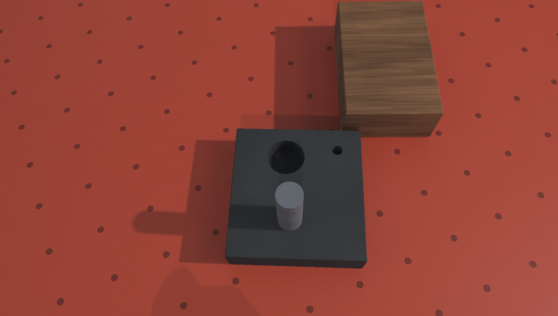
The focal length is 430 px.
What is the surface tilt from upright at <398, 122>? 0°
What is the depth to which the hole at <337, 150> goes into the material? 0.6 centimeters
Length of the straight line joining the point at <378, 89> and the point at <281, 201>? 11.8 centimeters
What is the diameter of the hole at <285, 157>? 2.5 centimeters
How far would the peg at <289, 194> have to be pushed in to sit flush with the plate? 4.2 centimeters
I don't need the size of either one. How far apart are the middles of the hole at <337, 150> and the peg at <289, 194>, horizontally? 5.8 centimeters
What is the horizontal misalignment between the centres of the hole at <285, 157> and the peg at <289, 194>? 4.4 centimeters
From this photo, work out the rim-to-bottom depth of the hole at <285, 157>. 1.5 centimeters
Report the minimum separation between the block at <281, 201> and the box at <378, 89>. 0.6 centimeters
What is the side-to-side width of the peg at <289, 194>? 1.6 centimeters
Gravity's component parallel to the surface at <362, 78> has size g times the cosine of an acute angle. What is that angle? 90°
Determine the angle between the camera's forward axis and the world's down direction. 26°
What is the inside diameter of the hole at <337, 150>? 0.7 centimeters
